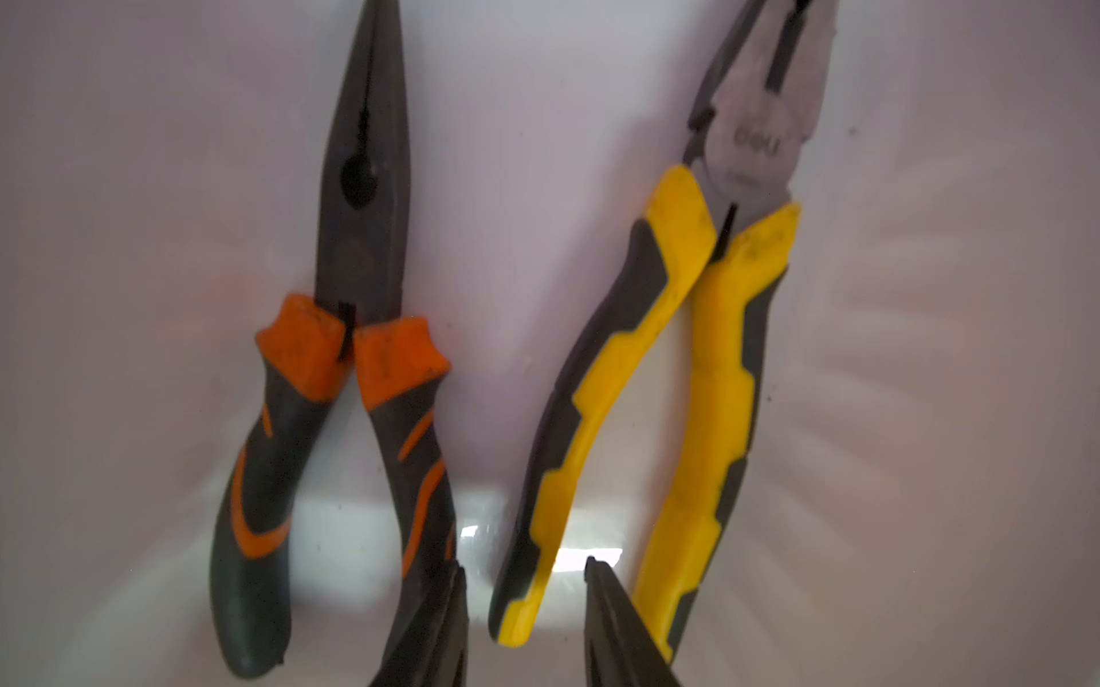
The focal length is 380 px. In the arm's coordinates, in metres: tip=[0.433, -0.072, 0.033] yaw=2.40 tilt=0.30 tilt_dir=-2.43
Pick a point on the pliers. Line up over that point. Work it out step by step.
Pliers: pixel (712, 237)
Where the gripper would land: (537, 573)
Gap right in the image ≈ 0.037 m
Gap up in the image ≈ 0.075 m
Image right, in the arm's axes = (cos(yaw), sin(yaw)) = (cos(2.40), sin(2.40)) = (-0.737, 0.675)
Image up, in the arm's axes = (-sin(yaw), cos(yaw)) = (-0.675, -0.737)
Move = gap right × image right + gap up × image up = 0.037 × (-0.737, 0.675) + 0.075 × (-0.675, -0.737) = (-0.078, -0.030) m
New position = tip + move = (0.433, -0.072) + (-0.078, -0.030) = (0.355, -0.102) m
Distance to move = √((-0.078)² + (-0.030)²) = 0.084 m
Lined up before the move (within 0.02 m)? 0.084 ≥ 0.02, so no
